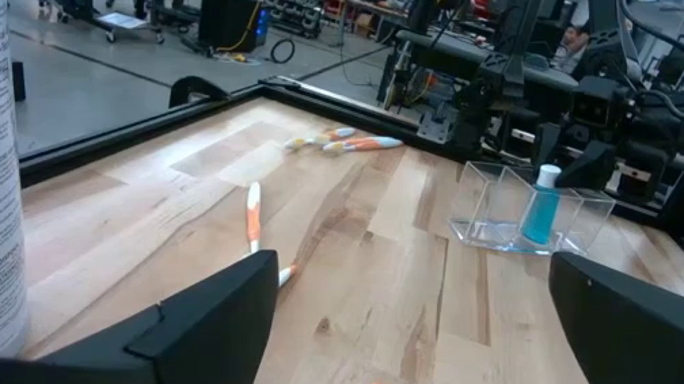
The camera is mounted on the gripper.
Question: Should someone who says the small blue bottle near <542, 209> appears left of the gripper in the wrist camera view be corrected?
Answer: yes

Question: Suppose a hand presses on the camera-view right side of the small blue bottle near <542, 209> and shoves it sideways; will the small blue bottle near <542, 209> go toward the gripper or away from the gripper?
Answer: toward the gripper

